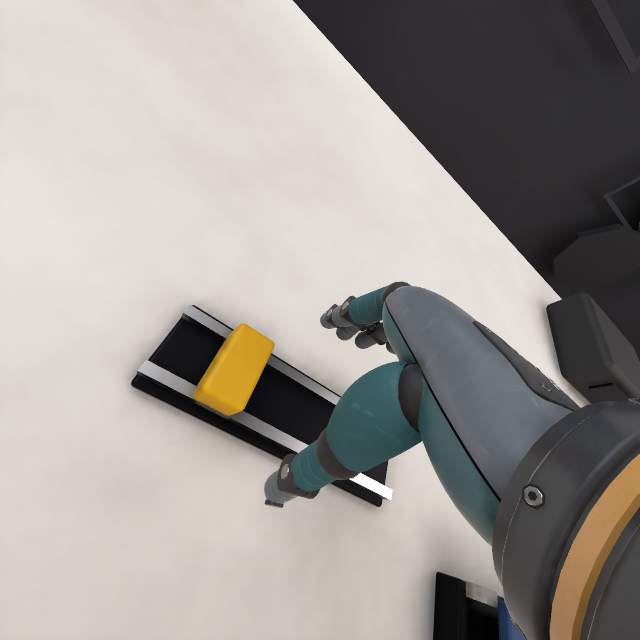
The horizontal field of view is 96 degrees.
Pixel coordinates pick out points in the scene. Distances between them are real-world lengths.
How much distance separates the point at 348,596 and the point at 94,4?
568 millimetres

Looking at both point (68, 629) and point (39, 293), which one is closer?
point (68, 629)

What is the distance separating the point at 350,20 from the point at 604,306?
8.106 feet

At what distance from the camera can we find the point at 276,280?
28.1 centimetres

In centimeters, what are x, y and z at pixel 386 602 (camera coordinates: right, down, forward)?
(5.2, 22.0, 22.4)

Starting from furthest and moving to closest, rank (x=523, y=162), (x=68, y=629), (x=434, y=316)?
(x=523, y=162), (x=68, y=629), (x=434, y=316)

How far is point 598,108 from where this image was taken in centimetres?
136.1

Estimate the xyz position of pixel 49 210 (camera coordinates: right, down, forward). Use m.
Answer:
(-0.182, -0.074, 0.194)

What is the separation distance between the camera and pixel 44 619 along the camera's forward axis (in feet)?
0.433

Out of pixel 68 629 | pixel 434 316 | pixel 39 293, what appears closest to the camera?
pixel 434 316

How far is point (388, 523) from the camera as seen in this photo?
0.251m

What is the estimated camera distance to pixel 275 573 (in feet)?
0.623

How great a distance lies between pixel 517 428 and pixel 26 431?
0.219m

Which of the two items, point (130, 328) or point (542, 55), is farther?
point (542, 55)

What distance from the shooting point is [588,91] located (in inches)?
52.35

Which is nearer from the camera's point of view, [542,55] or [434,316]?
[434,316]

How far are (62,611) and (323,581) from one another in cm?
15.0

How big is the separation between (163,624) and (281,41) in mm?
696

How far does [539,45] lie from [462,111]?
34.8cm

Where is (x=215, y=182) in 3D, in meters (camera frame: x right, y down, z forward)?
(-0.103, -0.136, 0.284)

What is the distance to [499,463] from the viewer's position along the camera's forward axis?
0.210ft

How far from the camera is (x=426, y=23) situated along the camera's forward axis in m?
1.321

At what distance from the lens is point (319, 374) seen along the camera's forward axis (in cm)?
26.9
